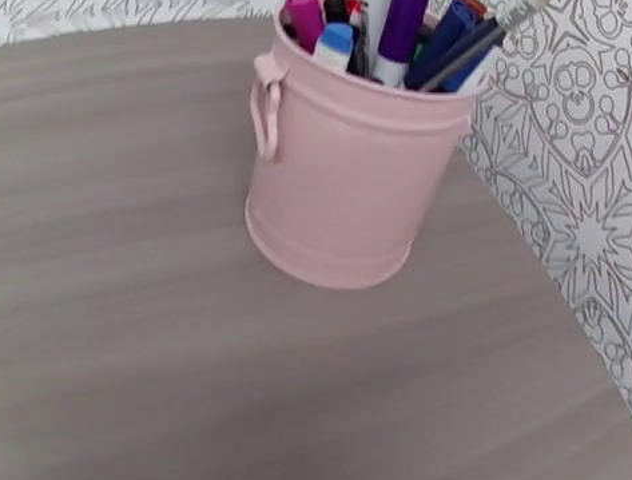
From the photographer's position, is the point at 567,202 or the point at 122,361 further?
the point at 567,202

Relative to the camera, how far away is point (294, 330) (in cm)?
25.6

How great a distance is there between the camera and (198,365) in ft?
0.767

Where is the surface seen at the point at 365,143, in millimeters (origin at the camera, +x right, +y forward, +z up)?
(19, 217, 37)

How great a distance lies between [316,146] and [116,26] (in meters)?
0.313

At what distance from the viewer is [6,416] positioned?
7.79 inches

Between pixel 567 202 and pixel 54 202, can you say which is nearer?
pixel 54 202

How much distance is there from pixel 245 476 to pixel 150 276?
4.19 inches

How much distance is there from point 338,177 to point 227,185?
9.8 cm

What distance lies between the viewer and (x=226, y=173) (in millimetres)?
317

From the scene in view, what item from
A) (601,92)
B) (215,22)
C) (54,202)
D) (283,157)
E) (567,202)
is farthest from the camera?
(215,22)

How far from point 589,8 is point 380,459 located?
1.013ft

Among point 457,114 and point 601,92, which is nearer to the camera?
point 457,114

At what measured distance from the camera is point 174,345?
0.238 meters

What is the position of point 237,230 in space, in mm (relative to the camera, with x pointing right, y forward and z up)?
(-40, 290, 5)

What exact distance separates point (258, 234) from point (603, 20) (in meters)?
0.263

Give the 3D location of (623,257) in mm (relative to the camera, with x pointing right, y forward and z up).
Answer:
(204, 332, -8)

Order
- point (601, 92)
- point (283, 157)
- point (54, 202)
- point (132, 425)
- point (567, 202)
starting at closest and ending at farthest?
point (132, 425), point (283, 157), point (54, 202), point (601, 92), point (567, 202)

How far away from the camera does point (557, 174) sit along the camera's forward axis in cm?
37.9

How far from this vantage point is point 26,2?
0.389 m

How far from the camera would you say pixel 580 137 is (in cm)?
35.3

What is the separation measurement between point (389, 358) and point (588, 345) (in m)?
0.123

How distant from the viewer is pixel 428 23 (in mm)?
221
